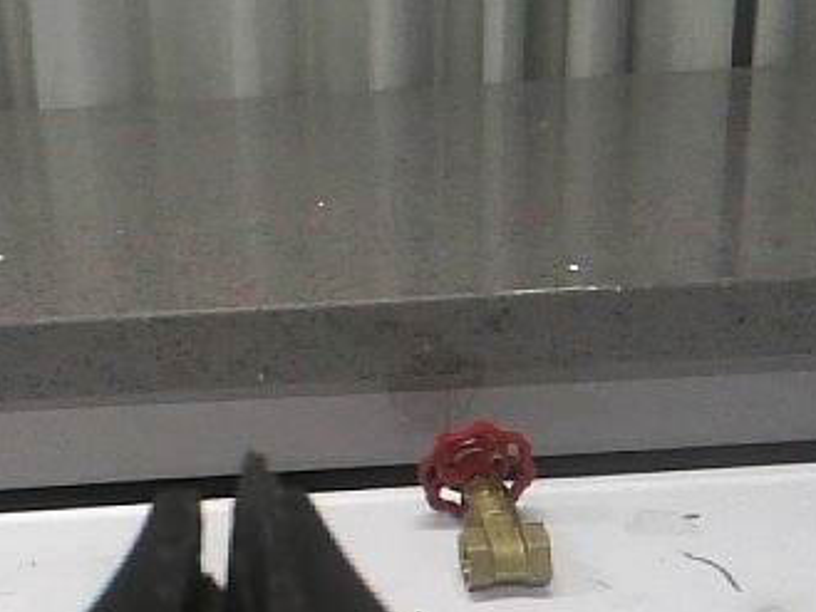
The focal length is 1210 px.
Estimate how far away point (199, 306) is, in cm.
57.3
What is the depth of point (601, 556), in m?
0.52
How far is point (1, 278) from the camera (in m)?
0.64
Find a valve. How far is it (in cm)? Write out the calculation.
Pixel: (474, 472)
Edges: (469, 426), (498, 585)
Size in pixels = √((498 - 469)² + (585 - 426)²) = 162 px
Actual size ≈ 7.2 cm
Distance from the camera = focal length · actual size / size in pixels = 1210 · 7.2 / 162 = 53.8 cm
